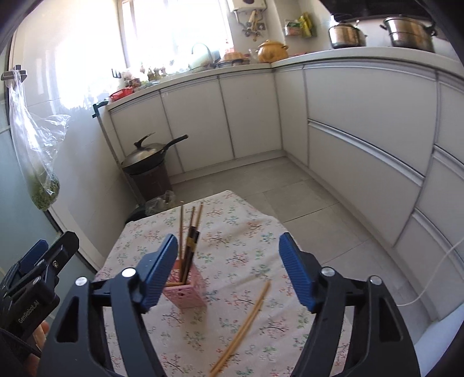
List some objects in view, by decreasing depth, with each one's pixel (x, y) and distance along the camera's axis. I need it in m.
- brown trash can: [152, 183], 1.040 m
- red plastic basket: [118, 95], 0.982 m
- black frying pan: [150, 162], 0.954 m
- yellow ceramic pot: [269, 51], 0.915 m
- clear plastic bag: [155, 205], 0.909 m
- pink plastic basket: [192, 295], 0.301 m

